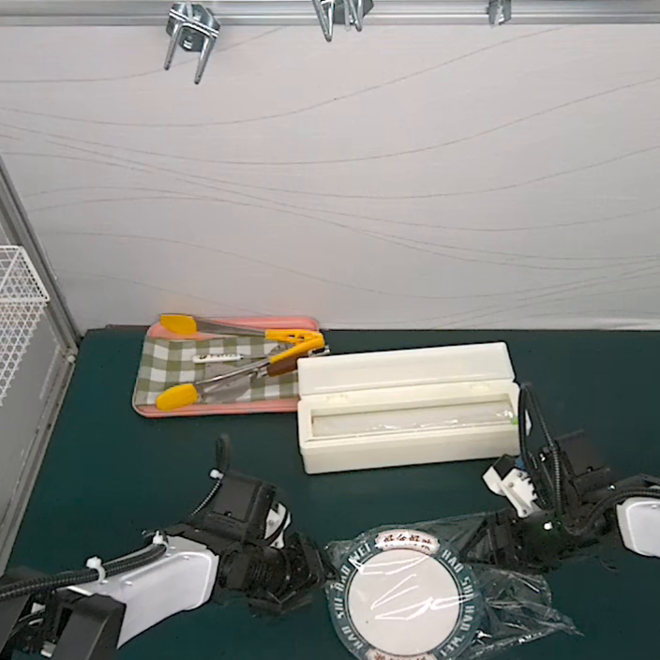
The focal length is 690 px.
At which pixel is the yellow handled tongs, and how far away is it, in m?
(283, 350), 1.164 m
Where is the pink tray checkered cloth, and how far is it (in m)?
(221, 368), 1.163 m
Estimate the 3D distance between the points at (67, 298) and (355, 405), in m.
0.56
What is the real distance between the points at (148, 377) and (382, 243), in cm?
45.0
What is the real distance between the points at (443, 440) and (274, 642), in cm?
36.5
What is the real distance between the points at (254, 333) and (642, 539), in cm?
76.8
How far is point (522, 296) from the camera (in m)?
1.22
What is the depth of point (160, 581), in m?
0.56
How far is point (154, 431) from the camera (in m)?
1.09
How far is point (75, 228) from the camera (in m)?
1.07
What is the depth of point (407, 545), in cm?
95.2
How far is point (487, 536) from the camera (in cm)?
83.6
